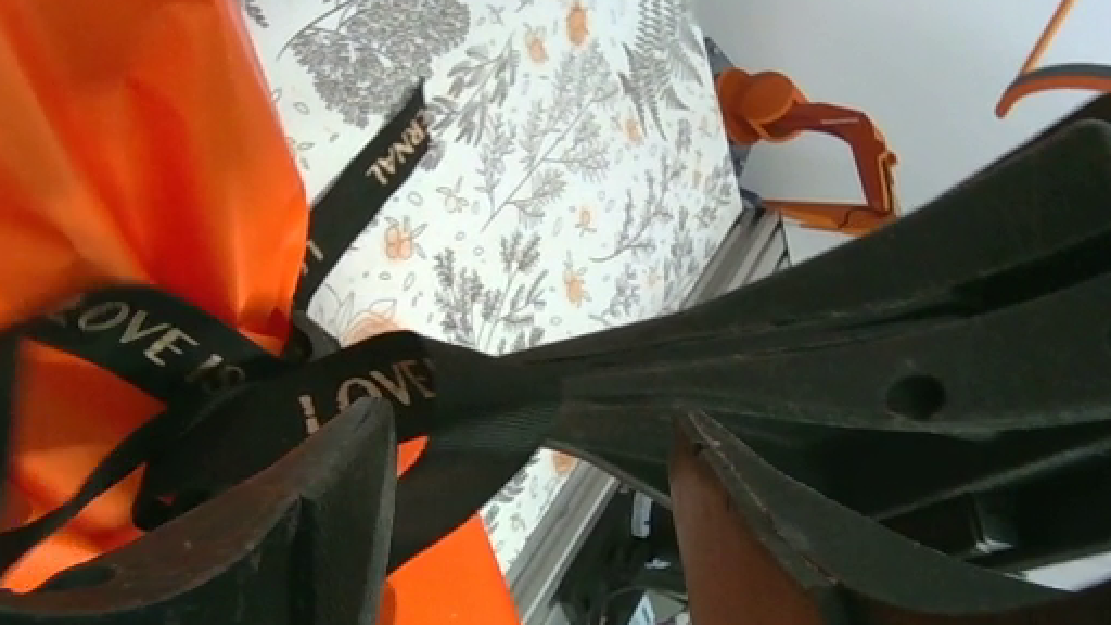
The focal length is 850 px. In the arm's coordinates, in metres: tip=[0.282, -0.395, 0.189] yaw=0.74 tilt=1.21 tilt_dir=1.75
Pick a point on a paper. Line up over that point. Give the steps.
Paper: pixel (33, 72)
Going straight down, the gripper lands at: (502, 417)
Gap right in the image ≈ -0.044 m
Gap up in the image ≈ 0.070 m
Image right, in the arm's axes = (cos(yaw), sin(yaw)) = (cos(0.74), sin(0.74)) = (0.738, 0.674)
Image up, in the arm's axes = (-sin(yaw), cos(yaw)) = (-0.674, 0.738)
Move = gap right × image right + gap up × image up = -0.044 × (0.738, 0.674) + 0.070 × (-0.674, 0.738) = (-0.080, 0.022) m
Goal = tip + move = (0.282, -0.395) + (-0.080, 0.022) = (0.202, -0.373) m
Distance to move = √((-0.080)² + 0.022²) = 0.083 m
Lined up before moving (within 0.02 m)? 0.083 ≥ 0.02, so no
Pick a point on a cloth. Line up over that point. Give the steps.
Cloth: pixel (489, 29)
Going straight down, the gripper lands at: (502, 417)
Gap right in the image ≈ 0.194 m
Gap up in the image ≈ 0.169 m
Image right, in the arm's axes = (cos(yaw), sin(yaw)) = (cos(0.74), sin(0.74)) = (0.738, 0.674)
Image up, in the arm's axes = (-sin(yaw), cos(yaw)) = (-0.674, 0.738)
Move = gap right × image right + gap up × image up = 0.194 × (0.738, 0.674) + 0.169 × (-0.674, 0.738) = (0.029, 0.255) m
Goal = tip + move = (0.282, -0.395) + (0.029, 0.255) = (0.311, -0.140) m
Distance to move = √(0.029² + 0.255²) = 0.257 m
Lined up before moving (within 0.02 m)? 0.257 ≥ 0.02, so no
